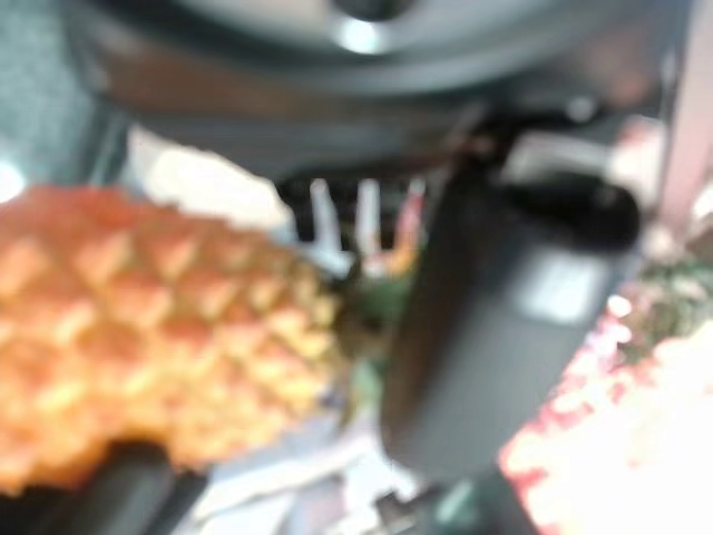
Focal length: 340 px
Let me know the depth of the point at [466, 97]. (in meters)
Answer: 0.052 m or so.
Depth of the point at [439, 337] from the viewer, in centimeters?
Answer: I'd estimate 6.9 cm.
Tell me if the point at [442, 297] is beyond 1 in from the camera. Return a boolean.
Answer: true
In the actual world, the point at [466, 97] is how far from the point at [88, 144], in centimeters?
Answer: About 33.1 cm.
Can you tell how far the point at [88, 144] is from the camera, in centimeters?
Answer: 26.5 cm or so.
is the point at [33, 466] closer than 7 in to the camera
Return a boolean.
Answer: true
